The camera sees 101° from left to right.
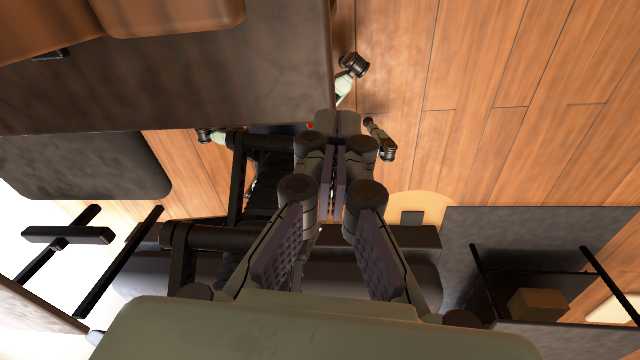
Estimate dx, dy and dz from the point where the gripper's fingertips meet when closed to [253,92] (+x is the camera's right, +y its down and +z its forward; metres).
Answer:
(-0.100, -0.102, 0.228)

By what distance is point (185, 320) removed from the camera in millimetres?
47

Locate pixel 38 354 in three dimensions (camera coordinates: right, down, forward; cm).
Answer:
(-184.4, 114.3, 174.6)

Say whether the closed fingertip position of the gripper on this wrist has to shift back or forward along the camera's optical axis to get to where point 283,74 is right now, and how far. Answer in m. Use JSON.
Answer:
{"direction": "forward", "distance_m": 0.208}

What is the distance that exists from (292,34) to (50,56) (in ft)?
0.980

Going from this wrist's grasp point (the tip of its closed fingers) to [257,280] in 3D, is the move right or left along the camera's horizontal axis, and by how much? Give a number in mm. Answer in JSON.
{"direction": "left", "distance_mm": 25}

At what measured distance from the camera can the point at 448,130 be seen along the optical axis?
3.930 feet

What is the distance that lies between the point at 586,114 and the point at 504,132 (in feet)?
0.969

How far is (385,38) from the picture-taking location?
0.981m

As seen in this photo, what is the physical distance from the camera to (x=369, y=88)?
3.635 ft

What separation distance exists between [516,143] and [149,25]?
142.1cm

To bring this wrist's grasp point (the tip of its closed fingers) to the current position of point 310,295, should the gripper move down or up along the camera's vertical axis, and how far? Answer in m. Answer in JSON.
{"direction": "down", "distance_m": 0.043}

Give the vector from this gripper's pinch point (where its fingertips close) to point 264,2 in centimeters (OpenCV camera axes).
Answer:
(-7.0, -17.8, 15.8)

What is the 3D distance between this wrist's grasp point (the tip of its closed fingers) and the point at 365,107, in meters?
1.085

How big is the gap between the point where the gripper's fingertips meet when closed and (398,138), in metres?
1.180

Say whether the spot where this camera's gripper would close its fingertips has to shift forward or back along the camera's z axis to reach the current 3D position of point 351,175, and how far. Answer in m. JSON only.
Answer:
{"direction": "back", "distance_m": 0.032}

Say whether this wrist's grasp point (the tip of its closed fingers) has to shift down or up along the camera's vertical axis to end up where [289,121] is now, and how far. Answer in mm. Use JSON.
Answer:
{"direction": "up", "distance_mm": 67}

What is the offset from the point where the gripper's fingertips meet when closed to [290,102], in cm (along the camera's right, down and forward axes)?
(-4.9, -8.9, 23.3)

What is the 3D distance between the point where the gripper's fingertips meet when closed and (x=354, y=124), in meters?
0.014

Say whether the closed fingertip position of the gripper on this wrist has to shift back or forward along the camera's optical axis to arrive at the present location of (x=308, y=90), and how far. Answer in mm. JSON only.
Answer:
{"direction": "forward", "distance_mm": 219}
